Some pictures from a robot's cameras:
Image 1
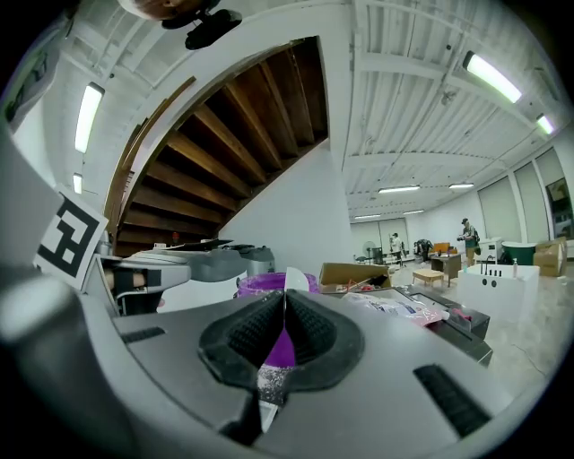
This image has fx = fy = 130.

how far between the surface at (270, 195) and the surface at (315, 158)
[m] 0.79 metres
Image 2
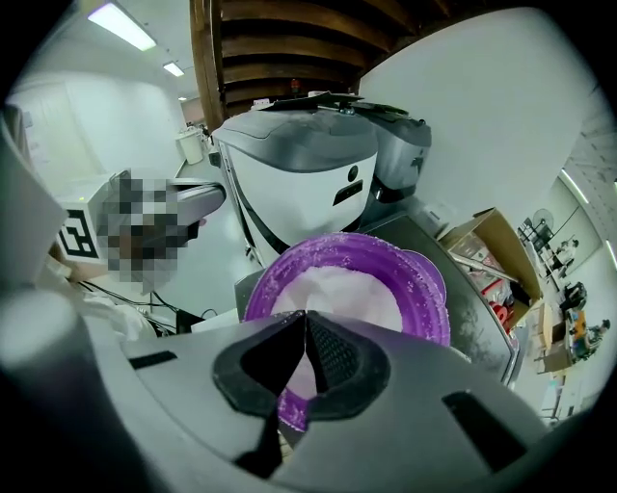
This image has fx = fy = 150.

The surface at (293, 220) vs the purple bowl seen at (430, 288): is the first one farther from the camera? yes
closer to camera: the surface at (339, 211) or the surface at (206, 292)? the surface at (339, 211)
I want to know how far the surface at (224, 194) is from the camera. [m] 0.14 metres
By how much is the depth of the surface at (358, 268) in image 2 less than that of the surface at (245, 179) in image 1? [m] 1.41 metres
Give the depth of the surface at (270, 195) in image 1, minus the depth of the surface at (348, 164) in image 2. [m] 1.37 metres
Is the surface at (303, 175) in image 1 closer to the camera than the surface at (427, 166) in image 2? no
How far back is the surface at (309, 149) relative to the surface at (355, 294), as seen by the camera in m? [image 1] 1.29 metres
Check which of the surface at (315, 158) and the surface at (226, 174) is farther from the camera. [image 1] the surface at (315, 158)
